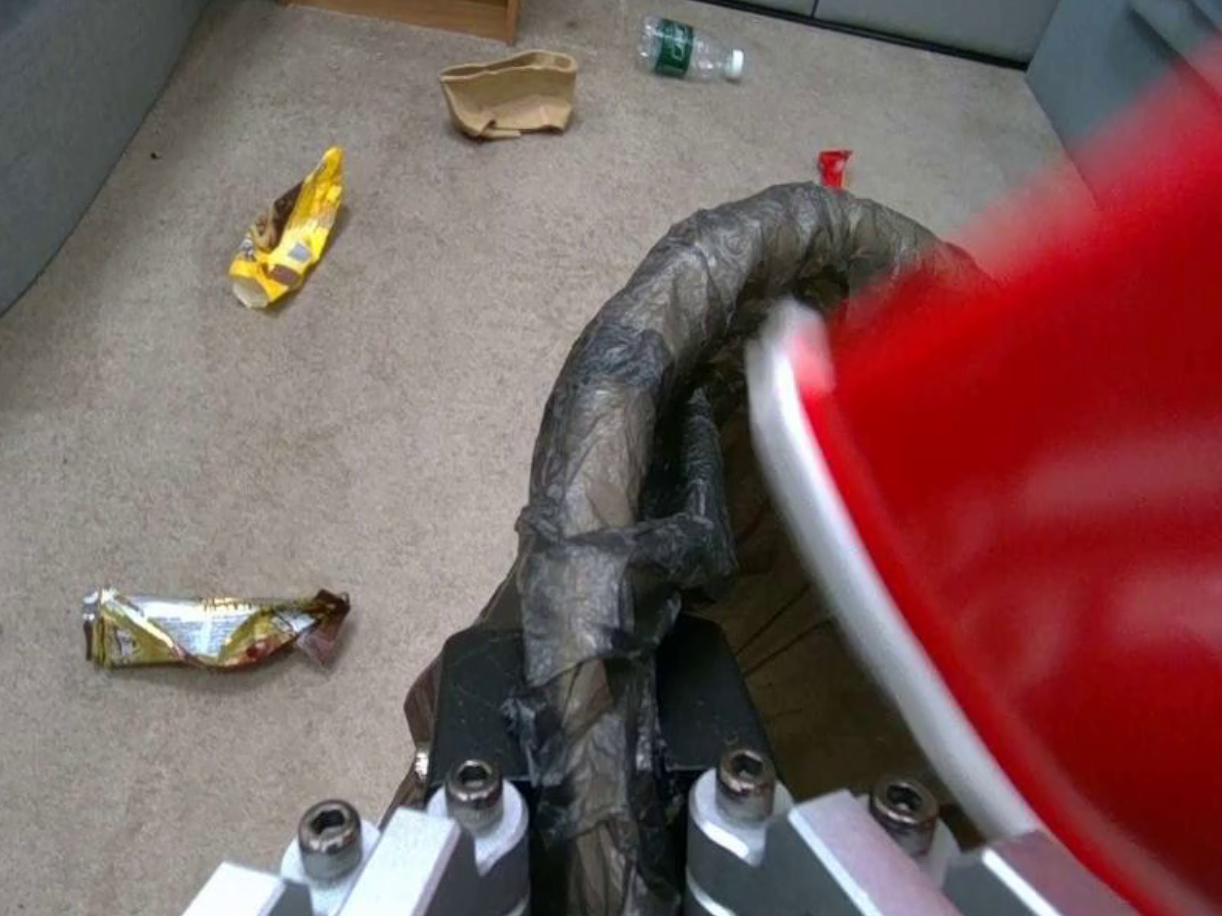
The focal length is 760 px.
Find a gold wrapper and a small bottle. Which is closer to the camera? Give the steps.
Gold wrapper: pixel (221, 634), depth ≈ 55.2 cm
Small bottle: pixel (671, 47), depth ≈ 117.8 cm
Depths: 55.2 < 117.8
Closer: gold wrapper
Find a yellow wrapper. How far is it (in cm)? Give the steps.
Pixel: (283, 241)
Edges: (243, 303), (342, 159)
Apparent size = √((342 - 243)² + (303 - 159)²) = 175 px
Actual size ≈ 17.7 cm
Distance from the camera = focal length · actual size / apparent size = 760 · 17.7 / 175 = 76.9 cm
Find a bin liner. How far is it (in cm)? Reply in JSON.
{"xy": [651, 381], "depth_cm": 13.5}
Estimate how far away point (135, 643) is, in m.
0.537
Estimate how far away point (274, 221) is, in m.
0.816
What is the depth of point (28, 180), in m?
0.730
